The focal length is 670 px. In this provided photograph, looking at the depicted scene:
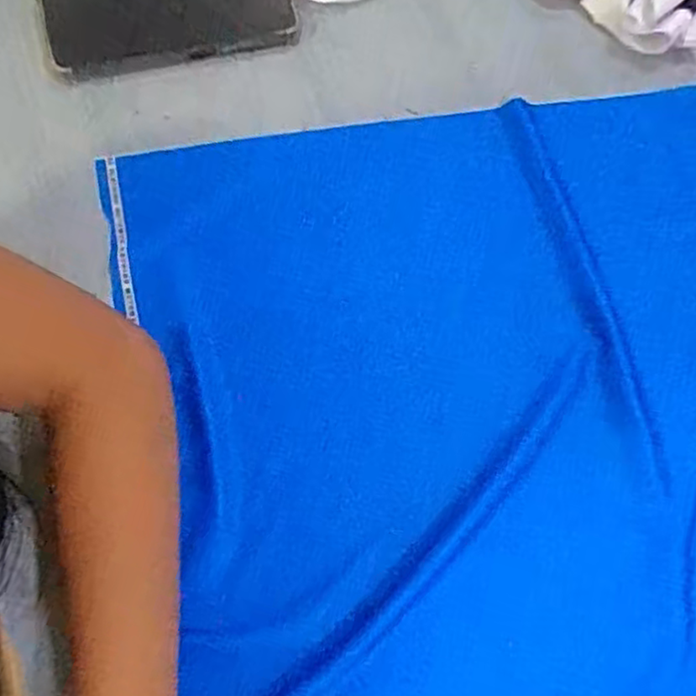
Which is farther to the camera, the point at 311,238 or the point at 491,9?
the point at 491,9

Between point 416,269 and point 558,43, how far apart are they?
0.215 metres

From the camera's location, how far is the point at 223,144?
44.7 cm

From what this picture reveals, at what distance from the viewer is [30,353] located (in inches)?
12.04

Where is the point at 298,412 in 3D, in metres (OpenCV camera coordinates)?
(-0.030, 0.038, 0.392)

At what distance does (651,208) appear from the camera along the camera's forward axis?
0.449 m

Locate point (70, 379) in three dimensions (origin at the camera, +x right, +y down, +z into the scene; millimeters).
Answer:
(-133, 15, 310)

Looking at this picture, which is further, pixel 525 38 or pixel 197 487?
pixel 525 38

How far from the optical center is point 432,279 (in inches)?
17.02

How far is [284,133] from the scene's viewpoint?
45.5cm

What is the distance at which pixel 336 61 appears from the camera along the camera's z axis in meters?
0.489

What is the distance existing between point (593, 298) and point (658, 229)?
2.56 inches

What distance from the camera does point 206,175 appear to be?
1.445ft

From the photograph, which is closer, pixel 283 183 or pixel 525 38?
pixel 283 183

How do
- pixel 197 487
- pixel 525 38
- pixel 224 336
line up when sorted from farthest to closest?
pixel 525 38 > pixel 224 336 > pixel 197 487

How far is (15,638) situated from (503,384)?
304 millimetres

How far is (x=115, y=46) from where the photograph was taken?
0.468m

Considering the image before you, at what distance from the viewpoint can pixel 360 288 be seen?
429 millimetres

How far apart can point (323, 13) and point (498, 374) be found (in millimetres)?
293

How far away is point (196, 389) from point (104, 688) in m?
0.164

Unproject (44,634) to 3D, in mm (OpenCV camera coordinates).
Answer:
(-151, 142, 315)

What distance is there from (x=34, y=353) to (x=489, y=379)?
0.258m

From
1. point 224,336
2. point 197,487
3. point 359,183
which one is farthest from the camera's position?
point 359,183
